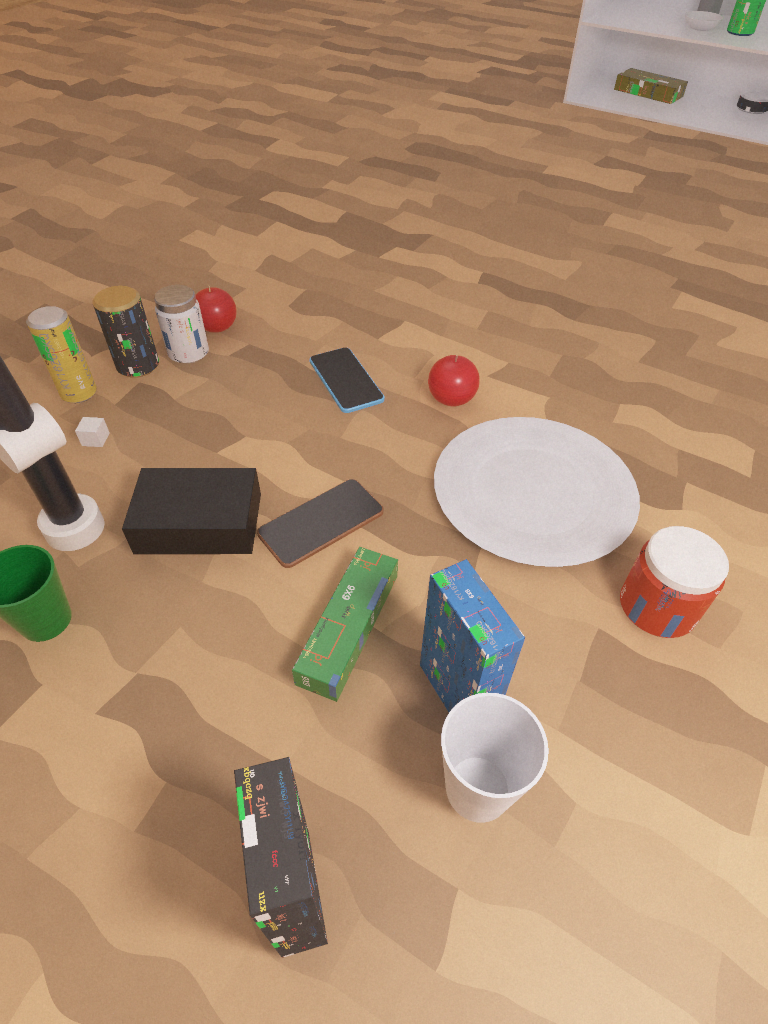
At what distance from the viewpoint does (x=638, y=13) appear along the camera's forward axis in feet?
5.77

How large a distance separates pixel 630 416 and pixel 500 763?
22.67 inches

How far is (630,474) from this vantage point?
87.4 centimetres

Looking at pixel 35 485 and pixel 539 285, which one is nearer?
pixel 35 485

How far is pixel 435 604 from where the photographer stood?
1.937 ft

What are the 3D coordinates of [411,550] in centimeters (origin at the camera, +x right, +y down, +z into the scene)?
(3.4, 4.7, 80.4)

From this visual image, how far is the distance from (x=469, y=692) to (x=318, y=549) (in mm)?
283

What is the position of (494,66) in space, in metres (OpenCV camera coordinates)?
(0.345, -1.391, 2.049)

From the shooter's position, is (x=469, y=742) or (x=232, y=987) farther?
(x=469, y=742)

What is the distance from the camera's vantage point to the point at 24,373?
102.0 centimetres

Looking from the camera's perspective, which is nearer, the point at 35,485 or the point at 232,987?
the point at 232,987

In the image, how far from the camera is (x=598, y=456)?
2.950 feet

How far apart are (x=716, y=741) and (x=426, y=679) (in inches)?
11.55

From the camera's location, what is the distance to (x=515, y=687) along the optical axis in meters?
0.69

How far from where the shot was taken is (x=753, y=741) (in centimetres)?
65.3

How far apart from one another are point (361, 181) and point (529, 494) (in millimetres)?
991

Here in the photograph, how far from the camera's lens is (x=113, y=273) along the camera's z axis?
1.22 metres
